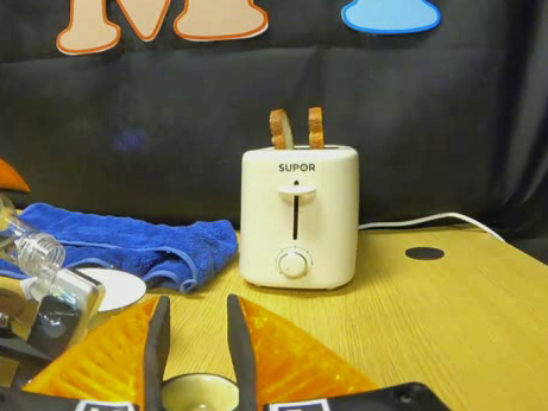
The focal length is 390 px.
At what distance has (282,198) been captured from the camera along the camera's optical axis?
0.39m

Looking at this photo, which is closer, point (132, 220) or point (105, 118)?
point (132, 220)

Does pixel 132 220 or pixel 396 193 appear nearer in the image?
pixel 132 220

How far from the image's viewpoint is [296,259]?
38.6 cm

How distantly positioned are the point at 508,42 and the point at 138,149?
2.245 feet

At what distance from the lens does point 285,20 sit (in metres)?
0.53

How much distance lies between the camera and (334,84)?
559 millimetres

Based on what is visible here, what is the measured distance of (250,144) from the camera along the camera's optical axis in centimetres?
60.2

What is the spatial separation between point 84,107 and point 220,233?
0.36m

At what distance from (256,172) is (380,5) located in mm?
384

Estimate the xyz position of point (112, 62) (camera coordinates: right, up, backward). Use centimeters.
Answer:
(-27.3, 27.3, -55.3)

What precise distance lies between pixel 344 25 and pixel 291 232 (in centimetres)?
38.2

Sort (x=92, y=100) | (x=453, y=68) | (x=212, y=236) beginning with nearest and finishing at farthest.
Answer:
(x=212, y=236), (x=453, y=68), (x=92, y=100)

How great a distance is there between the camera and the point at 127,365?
0.10 m

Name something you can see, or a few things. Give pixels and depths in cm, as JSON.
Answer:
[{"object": "toaster", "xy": [298, 216], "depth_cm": 38.5}, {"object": "lid", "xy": [200, 397], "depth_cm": 10.6}]

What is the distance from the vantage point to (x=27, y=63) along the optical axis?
1.816 ft

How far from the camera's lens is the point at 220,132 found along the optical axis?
0.60 meters

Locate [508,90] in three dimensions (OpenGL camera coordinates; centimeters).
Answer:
(41.0, 19.0, -52.7)
